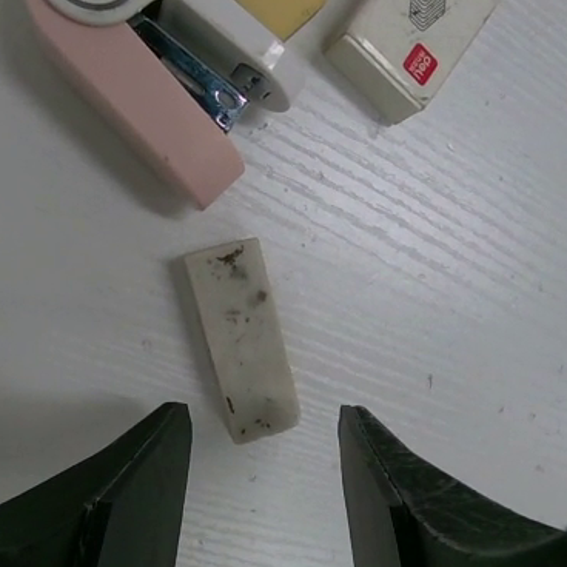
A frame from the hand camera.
remaining gripper advance to the red label = 8.0 centimetres.
axial distance tip to the pink stapler = 5.9 centimetres.
end effector lateral offset to the red label = Right by 4.2 centimetres.
axial distance tip to the small white boxed eraser near (228,276) = 3.4 centimetres.
